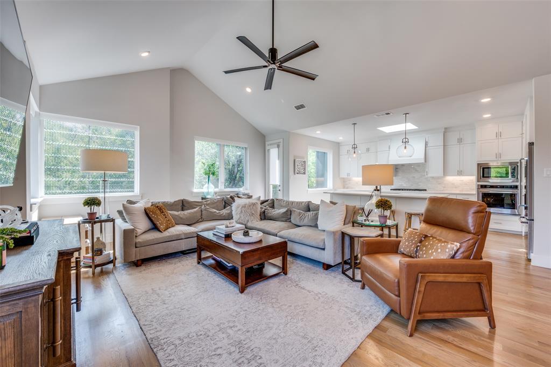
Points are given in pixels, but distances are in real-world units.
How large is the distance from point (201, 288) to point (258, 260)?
683 millimetres

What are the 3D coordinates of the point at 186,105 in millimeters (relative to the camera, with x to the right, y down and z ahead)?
(-2074, -1828, 5496)

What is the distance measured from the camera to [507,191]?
489 cm

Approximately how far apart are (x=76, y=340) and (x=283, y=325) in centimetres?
156

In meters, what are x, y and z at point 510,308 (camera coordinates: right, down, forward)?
(2.20, 1.17, 2.19)

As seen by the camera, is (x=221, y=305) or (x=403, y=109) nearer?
(x=221, y=305)

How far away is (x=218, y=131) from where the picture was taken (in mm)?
6070

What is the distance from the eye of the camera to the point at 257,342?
1.75 metres

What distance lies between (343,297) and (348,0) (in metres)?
3.44

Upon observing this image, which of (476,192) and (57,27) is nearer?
(57,27)

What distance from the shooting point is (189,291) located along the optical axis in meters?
2.49

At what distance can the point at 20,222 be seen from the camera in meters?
1.47

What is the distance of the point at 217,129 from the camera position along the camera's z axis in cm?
606

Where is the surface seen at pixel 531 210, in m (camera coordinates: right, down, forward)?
(3.69, 0.39, 3.38)

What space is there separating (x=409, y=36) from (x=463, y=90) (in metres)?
1.39

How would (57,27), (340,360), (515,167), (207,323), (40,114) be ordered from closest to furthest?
1. (340,360)
2. (207,323)
3. (57,27)
4. (40,114)
5. (515,167)

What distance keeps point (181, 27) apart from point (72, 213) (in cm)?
357

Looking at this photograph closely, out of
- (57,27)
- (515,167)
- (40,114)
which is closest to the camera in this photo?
(57,27)

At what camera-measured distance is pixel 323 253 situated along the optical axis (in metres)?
3.06

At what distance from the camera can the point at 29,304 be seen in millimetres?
860

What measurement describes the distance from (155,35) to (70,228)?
283cm

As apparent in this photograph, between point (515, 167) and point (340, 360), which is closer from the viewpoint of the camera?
point (340, 360)

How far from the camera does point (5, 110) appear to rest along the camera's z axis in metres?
1.52
